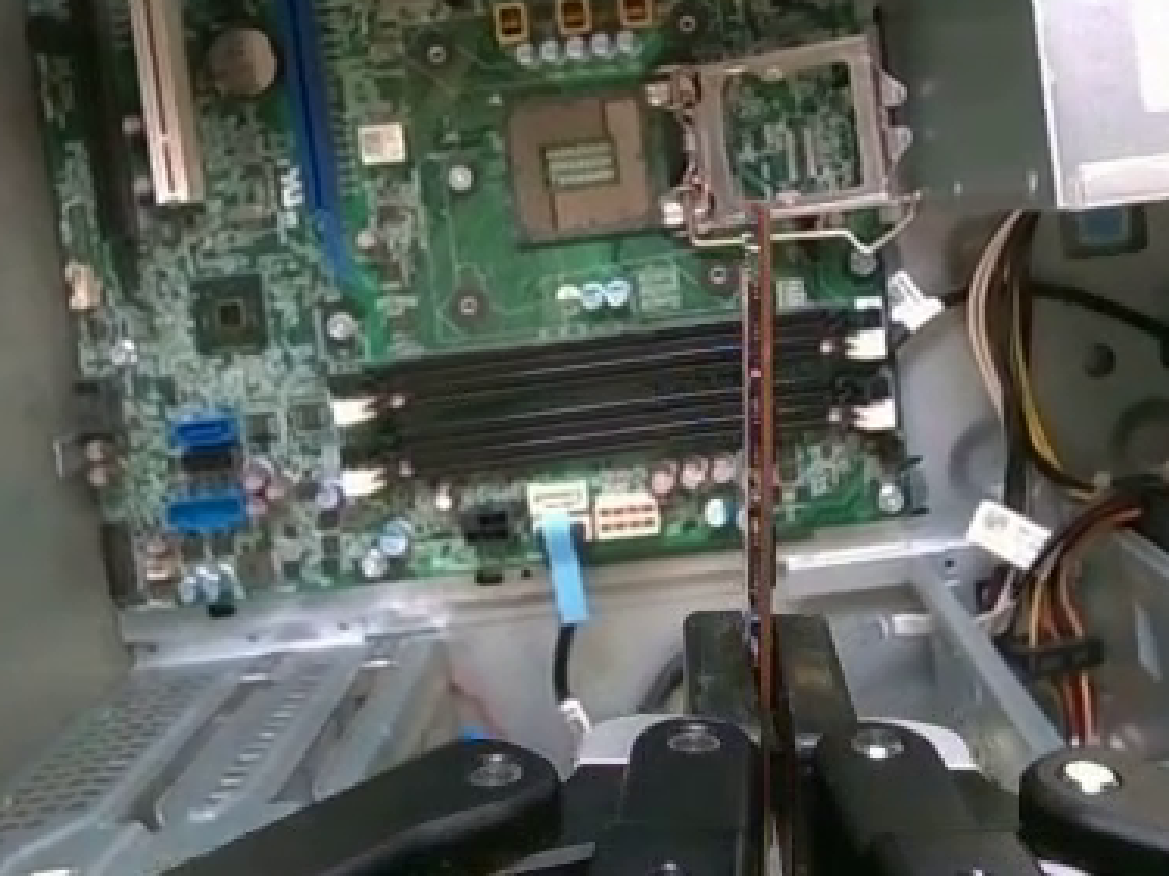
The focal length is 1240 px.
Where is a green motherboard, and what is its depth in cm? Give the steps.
Position in the image: (391, 182)
Opposite edges: (59, 211), (878, 135)
Size in the image = √((878 - 59)² + (211 - 135)²) = 823 px
Real size ≈ 24.5 cm
Depth = focal length · real size / size in the image = 1240 · 24.5 / 823 = 36.9 cm
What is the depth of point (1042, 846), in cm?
10.2
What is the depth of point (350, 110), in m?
0.368
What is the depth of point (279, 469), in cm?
37.3
